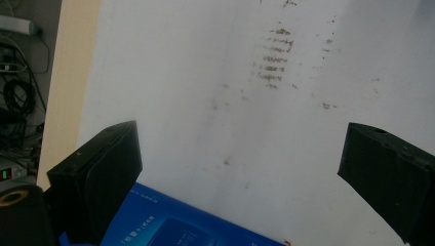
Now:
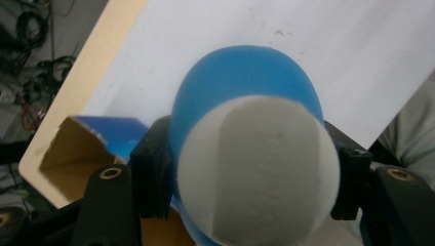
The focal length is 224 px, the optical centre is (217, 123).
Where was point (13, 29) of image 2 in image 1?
[3, 102]
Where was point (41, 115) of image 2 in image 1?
hidden
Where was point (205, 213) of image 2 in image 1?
moved
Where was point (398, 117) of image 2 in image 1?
out of view
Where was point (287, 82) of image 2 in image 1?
moved
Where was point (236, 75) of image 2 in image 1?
moved
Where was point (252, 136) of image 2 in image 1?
out of view
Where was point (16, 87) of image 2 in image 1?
[24, 159]
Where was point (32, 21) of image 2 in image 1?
[17, 88]
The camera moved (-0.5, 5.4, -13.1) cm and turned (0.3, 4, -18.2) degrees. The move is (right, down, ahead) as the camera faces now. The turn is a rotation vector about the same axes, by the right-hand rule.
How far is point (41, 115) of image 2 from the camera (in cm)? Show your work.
Same point in image 1: hidden, so can't triangulate
Estimated depth ≈ 130.4 cm
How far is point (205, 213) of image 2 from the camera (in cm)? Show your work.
Same point in image 1: it moved, so can't triangulate
Estimated depth ≈ 6.7 cm
